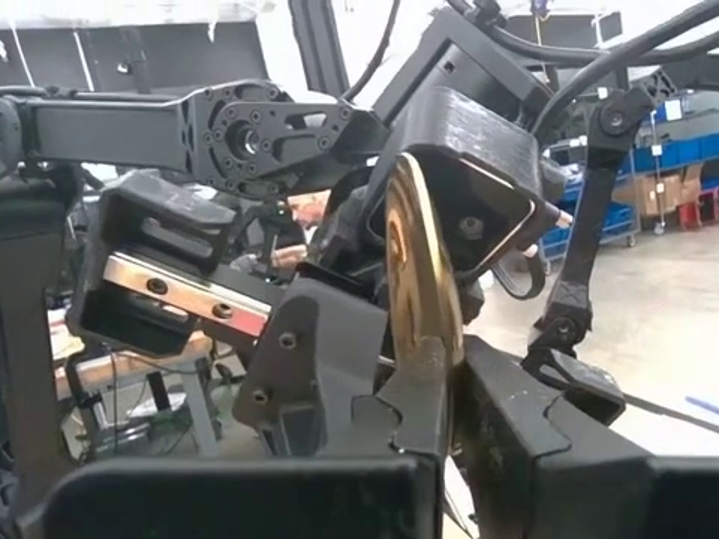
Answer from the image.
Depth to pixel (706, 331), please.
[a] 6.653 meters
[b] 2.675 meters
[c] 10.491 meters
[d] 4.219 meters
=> b
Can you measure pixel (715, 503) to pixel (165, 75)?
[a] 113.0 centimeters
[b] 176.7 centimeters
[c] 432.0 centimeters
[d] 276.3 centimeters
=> c
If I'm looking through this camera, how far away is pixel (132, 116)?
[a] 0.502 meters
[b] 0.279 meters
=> b
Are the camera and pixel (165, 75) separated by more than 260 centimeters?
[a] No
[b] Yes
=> b
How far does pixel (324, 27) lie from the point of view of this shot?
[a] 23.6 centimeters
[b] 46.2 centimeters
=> b
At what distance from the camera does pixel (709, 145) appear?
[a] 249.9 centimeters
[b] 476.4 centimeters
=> b
